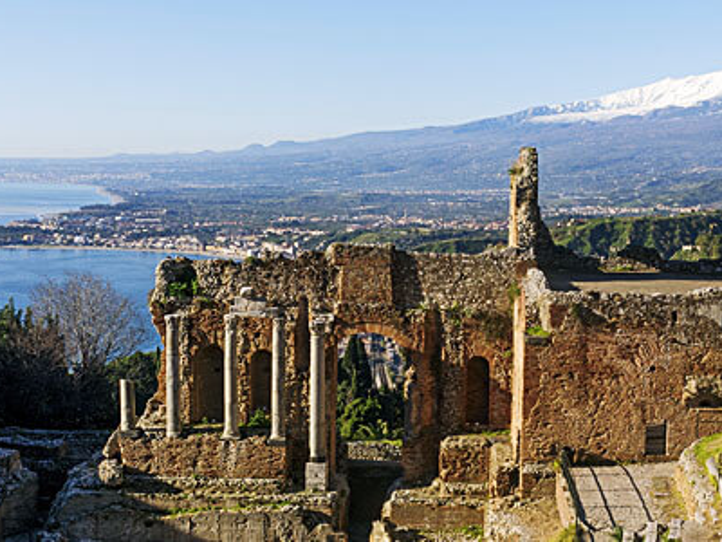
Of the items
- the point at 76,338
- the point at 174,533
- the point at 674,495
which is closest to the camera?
the point at 674,495

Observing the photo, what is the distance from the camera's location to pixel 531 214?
1038 inches

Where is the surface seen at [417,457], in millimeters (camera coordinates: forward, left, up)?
(24559, -1280, -4192)

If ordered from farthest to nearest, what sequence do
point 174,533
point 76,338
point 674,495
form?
point 76,338, point 174,533, point 674,495

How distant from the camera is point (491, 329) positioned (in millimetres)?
24059

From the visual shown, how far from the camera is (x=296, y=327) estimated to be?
24445 millimetres

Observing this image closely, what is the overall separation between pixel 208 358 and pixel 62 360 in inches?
440

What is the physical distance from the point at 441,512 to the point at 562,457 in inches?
129

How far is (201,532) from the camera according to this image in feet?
76.2

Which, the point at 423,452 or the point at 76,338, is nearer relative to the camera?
the point at 423,452

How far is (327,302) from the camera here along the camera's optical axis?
81.2ft

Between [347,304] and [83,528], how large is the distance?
24.0 ft

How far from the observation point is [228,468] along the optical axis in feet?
79.3

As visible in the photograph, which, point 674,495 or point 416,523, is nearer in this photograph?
point 674,495

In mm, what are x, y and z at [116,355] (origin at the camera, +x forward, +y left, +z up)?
(44396, 9641, -3327)

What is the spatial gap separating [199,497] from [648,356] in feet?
32.6

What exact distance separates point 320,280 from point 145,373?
1564 centimetres

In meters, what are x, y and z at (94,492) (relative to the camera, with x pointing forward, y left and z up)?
(24.03, 5.67, -4.73)

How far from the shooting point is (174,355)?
967 inches

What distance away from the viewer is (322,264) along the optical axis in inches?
977

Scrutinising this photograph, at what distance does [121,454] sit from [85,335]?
15.3 metres

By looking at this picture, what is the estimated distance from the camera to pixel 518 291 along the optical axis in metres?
23.8
